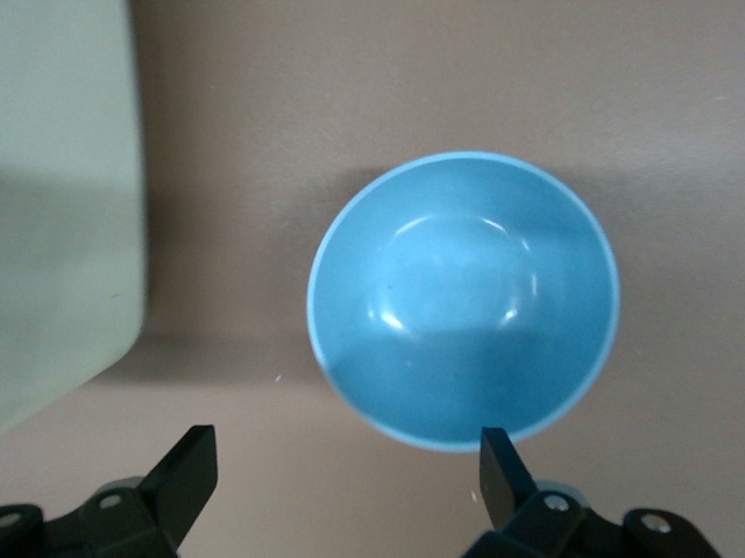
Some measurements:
the blue bowl breadth: 13.7 cm
the blue bowl observed depth: 23.6 cm
